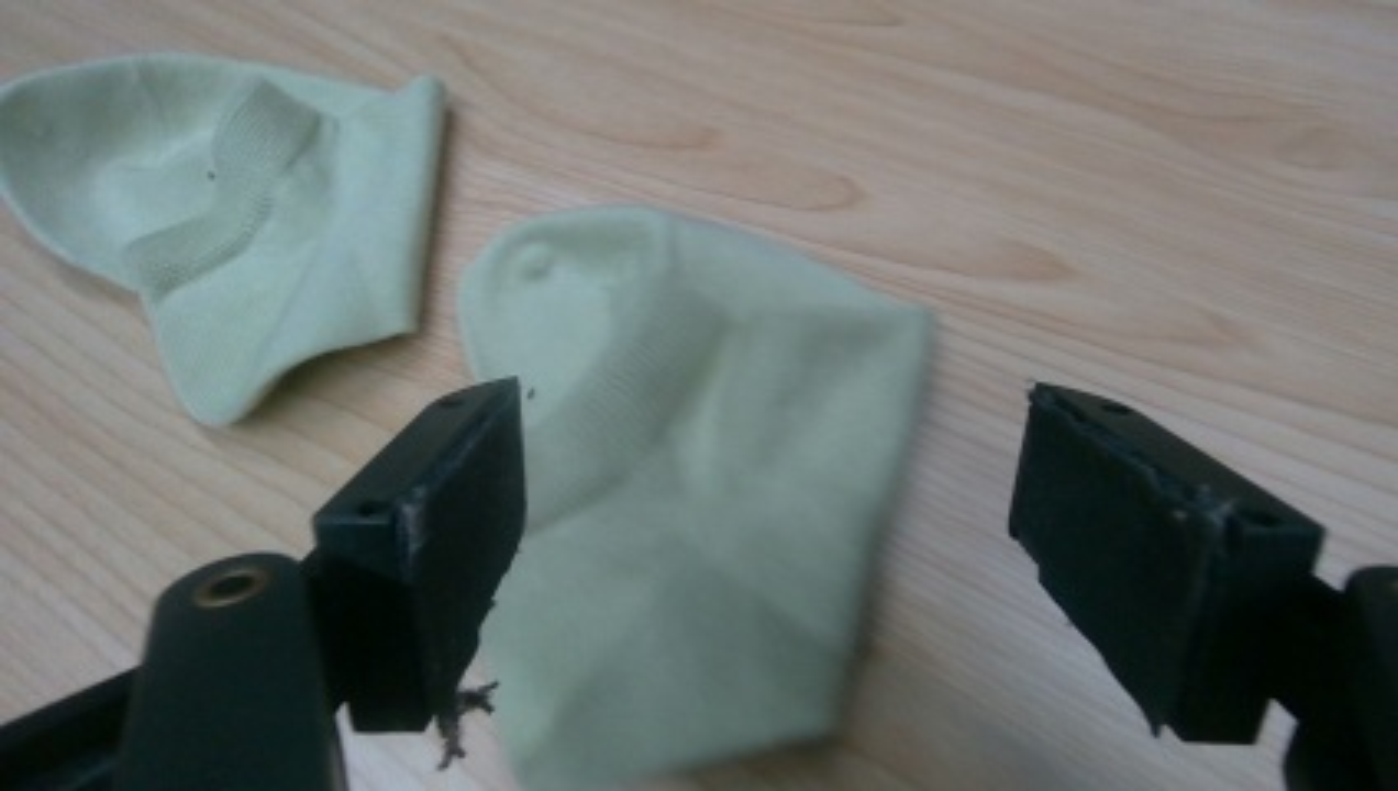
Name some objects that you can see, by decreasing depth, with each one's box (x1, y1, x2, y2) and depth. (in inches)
- light green sock: [0, 56, 442, 425]; 6.9 in
- light green sock: [458, 208, 930, 788]; 6.0 in

